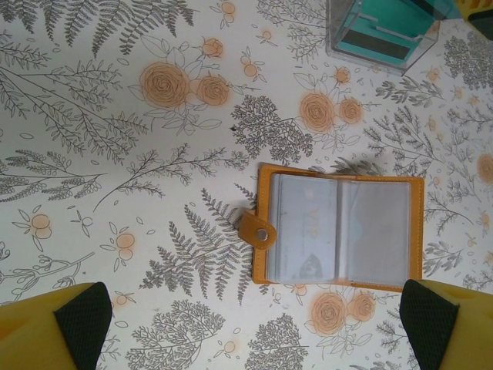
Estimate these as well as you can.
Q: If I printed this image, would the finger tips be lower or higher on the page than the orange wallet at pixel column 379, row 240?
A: lower
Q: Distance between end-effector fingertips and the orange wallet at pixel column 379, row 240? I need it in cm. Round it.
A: 21
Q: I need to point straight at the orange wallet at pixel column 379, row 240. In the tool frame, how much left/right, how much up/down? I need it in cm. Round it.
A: 12 to the right; 9 down
